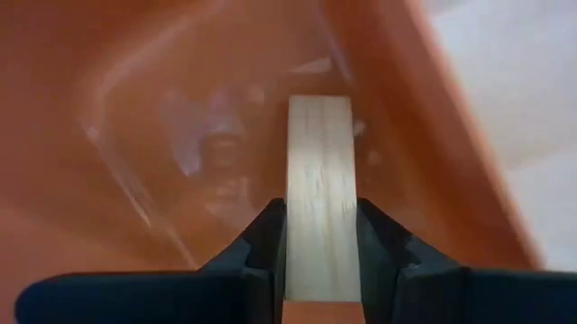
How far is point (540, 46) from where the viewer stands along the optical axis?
121mm

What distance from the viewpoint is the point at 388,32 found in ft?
0.397

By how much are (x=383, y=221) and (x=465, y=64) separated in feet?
0.281

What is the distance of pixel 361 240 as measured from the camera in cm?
8.5

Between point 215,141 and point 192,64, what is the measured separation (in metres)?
0.036

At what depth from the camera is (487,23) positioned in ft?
0.394

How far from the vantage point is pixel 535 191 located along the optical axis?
0.446 feet

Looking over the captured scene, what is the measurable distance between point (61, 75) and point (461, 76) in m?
0.176

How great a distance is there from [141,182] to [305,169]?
86 mm

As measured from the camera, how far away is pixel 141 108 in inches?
5.31

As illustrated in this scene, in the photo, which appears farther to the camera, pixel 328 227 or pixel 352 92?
pixel 352 92

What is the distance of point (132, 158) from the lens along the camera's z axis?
0.140 metres

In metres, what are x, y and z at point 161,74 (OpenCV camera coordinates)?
(-0.058, -0.041, 0.131)

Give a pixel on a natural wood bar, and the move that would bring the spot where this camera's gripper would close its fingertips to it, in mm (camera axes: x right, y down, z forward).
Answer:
(317, 202), offset (-1, -6, -11)

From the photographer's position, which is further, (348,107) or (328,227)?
(348,107)

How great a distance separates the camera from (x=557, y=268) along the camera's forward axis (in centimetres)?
14.5

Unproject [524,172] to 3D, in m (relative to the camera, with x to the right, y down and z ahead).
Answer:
(0.108, 0.004, 0.134)

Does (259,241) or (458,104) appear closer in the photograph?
(259,241)
